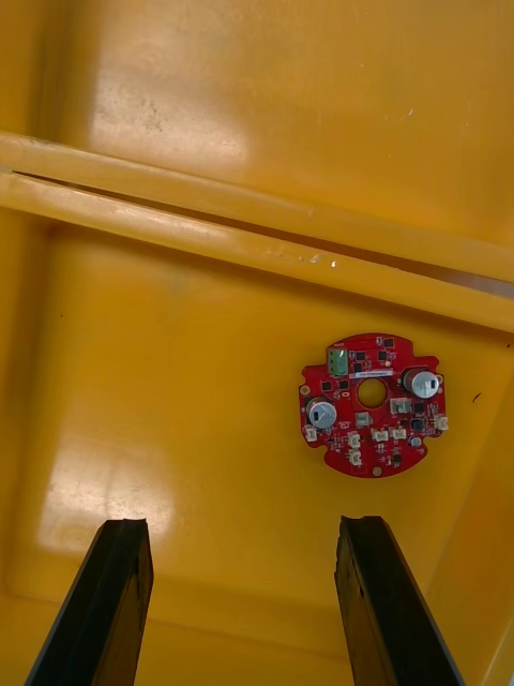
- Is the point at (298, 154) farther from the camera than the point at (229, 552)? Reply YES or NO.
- NO
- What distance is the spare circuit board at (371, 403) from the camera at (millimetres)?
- ~266 millimetres
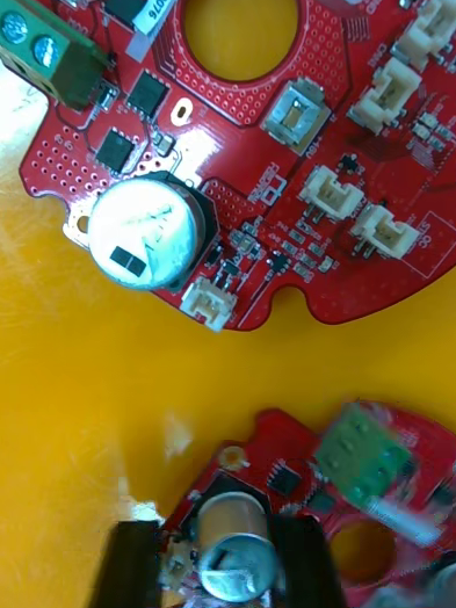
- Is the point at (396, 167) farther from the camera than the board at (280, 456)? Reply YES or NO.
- NO
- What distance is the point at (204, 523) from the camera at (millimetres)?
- ~101 millimetres
